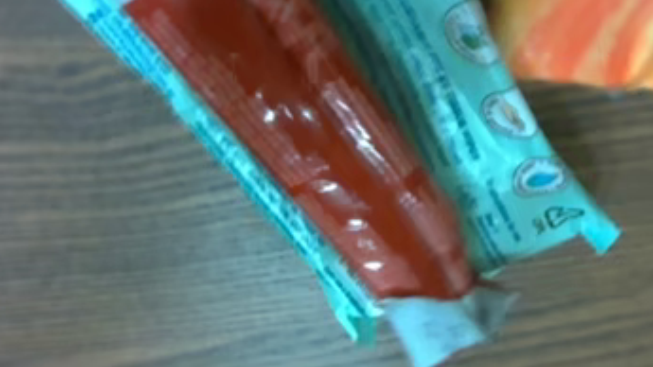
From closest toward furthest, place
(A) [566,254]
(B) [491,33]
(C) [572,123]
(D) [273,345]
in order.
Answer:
(B) [491,33] < (C) [572,123] < (A) [566,254] < (D) [273,345]

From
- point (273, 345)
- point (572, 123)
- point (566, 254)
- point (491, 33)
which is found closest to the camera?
point (491, 33)

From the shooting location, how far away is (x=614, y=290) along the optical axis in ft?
0.586

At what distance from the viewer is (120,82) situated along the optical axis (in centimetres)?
14.9

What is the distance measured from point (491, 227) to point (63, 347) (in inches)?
5.41

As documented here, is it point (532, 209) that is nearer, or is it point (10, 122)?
point (532, 209)

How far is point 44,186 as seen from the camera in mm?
165

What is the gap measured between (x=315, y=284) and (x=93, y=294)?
0.063 m

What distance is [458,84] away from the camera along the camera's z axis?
0.119m

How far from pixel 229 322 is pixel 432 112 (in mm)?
100

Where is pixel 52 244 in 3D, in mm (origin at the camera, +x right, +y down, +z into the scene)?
(-73, 17, 175)

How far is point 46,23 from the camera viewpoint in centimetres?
14.3

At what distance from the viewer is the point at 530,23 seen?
11.2cm

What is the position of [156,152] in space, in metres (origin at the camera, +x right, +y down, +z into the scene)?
(-0.041, -0.008, 0.159)

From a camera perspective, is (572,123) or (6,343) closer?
(572,123)

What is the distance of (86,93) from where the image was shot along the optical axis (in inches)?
5.97

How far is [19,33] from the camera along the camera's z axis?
0.475 feet

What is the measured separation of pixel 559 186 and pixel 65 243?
13.0cm

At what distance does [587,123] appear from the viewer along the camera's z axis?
15.0 centimetres

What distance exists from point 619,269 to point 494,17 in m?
0.100

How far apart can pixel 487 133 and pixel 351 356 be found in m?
0.101

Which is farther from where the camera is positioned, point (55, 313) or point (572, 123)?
point (55, 313)

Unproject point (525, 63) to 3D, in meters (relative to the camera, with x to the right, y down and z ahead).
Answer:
(0.039, -0.024, 0.117)
